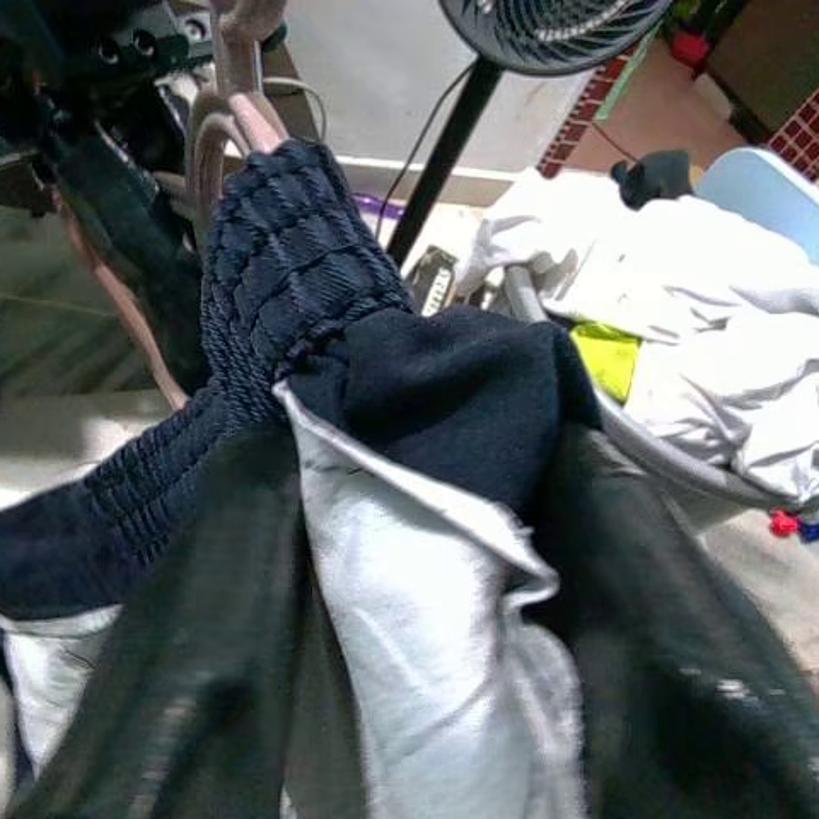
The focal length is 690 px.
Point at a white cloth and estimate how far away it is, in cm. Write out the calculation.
Location: (430, 572)
Edges: (334, 621), (553, 572)
Span in the image = √((553 - 334)² + (621 - 572)²) = 224 px
Actual span ≈ 2.2 cm
Depth = focal length · actual span / span in the image = 690 · 2.2 / 224 = 6.8 cm
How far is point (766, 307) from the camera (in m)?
0.53
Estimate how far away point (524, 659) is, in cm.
6.3
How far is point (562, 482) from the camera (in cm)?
7.1
